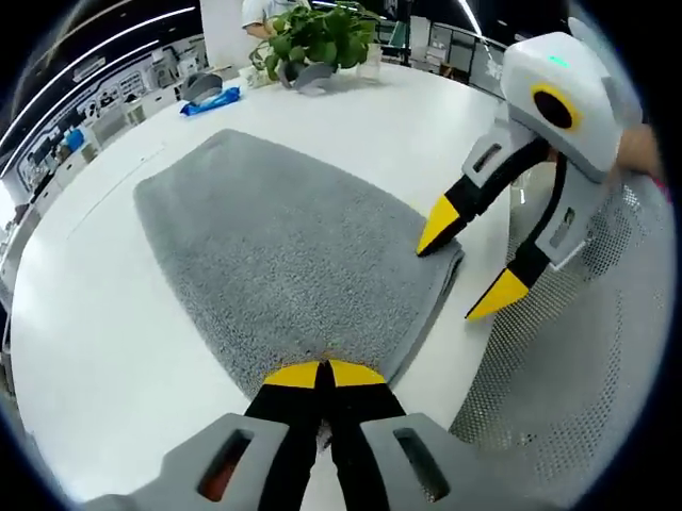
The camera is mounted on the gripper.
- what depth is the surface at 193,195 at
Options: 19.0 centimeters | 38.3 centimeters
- 19.0 centimeters
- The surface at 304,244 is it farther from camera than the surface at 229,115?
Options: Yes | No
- No
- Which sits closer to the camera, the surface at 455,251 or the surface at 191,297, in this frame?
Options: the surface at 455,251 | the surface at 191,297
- the surface at 191,297
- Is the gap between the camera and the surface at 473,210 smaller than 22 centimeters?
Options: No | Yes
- Yes
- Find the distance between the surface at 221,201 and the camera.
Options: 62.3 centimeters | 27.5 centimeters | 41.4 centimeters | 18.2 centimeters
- 18.2 centimeters
